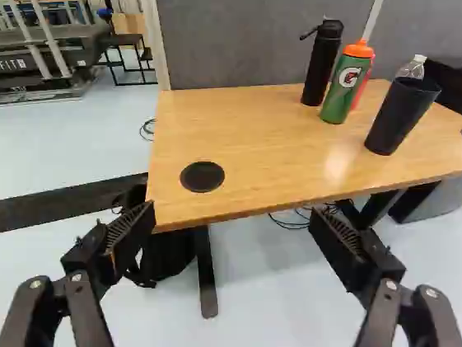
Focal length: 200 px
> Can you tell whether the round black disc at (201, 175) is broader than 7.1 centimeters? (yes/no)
Yes.
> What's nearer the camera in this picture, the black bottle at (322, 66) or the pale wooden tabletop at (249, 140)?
pale wooden tabletop
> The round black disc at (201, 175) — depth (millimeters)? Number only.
414
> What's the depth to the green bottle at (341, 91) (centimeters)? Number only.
54.6
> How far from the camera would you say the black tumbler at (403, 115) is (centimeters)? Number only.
42.1
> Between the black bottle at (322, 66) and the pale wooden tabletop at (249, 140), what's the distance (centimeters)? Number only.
35.5
